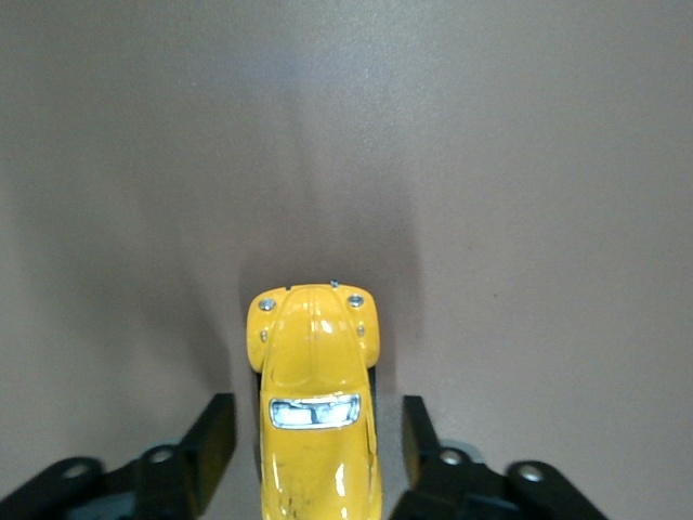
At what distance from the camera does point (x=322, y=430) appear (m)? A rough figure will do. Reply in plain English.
Along the camera's viewing axis, point (x=322, y=430) is 0.13 m out.
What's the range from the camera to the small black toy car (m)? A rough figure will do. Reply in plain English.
The camera can't see the small black toy car from here.
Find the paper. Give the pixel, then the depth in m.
I can't spot any paper.
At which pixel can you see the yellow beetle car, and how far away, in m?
(x=315, y=418), 0.14 m
